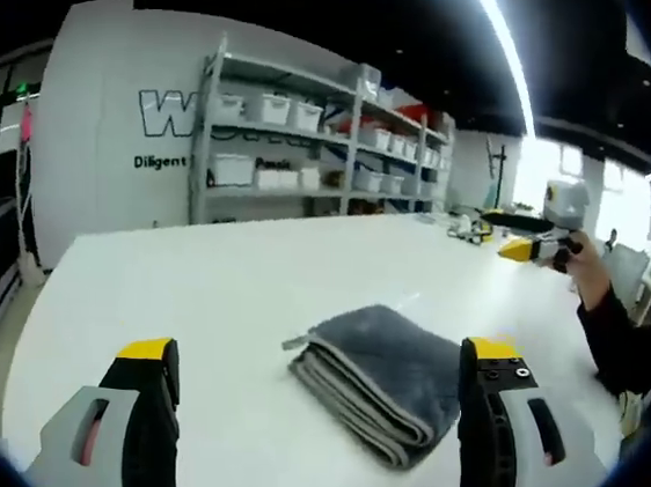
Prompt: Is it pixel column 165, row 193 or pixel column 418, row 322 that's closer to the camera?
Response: Pixel column 418, row 322

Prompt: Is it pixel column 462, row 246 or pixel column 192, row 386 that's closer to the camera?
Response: Pixel column 192, row 386

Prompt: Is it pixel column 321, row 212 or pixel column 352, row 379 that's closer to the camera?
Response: Pixel column 352, row 379

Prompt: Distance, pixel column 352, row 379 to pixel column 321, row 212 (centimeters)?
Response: 359.5 centimeters

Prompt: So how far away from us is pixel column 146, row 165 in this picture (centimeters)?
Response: 202.7 centimeters

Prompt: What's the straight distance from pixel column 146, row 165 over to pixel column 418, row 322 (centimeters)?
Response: 280.9 centimeters

